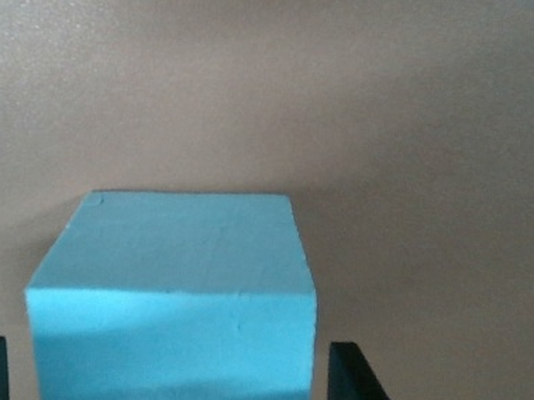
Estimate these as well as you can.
* **TCP delta to the light blue end block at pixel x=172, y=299:** right: 0.2 in; up: 1.5 in; back: 1.9 in
